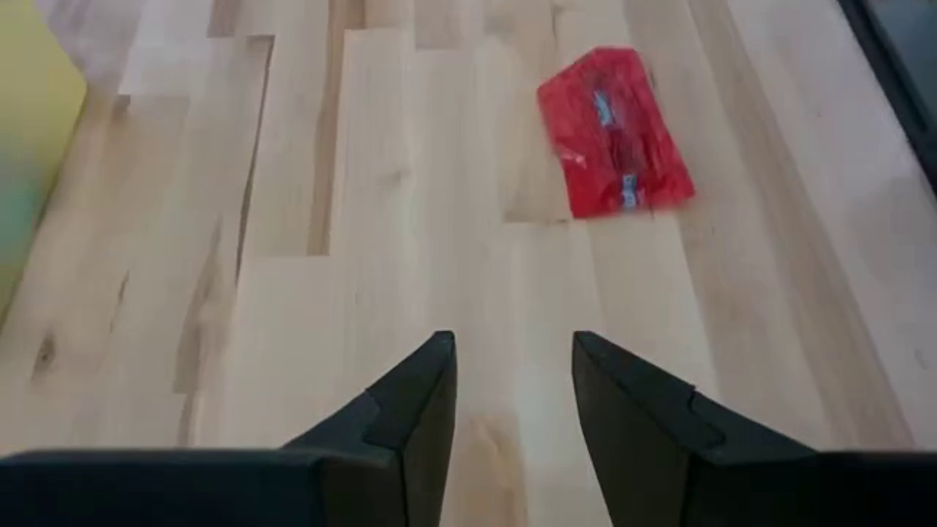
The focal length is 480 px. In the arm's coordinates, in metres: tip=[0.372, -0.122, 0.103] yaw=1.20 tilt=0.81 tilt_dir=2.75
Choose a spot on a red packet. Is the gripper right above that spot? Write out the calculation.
Red packet: at (615, 132)
Going straight down, the gripper lands at: (491, 420)
Offset right in the image ~ 0.069 m
Offset up in the image ~ 0.148 m
Image right, in the arm's axes = (cos(yaw), sin(yaw)) = (cos(1.20), sin(1.20)) = (0.362, 0.932)
Image up, in the arm's axes = (-sin(yaw), cos(yaw)) = (-0.932, 0.362)
Move = offset right * image right + offset up * image up = 0.069 * (0.362, 0.932) + 0.148 * (-0.932, 0.362) = (-0.113, 0.118) m
Target = tip + move = (0.372, -0.122) + (-0.113, 0.118) = (0.259, -0.004) m
Length of the move = sqrt((-0.113)**2 + 0.118**2) = 0.163 m
Lined up (within 0.02 m)? 0.163 >= 0.02, so no
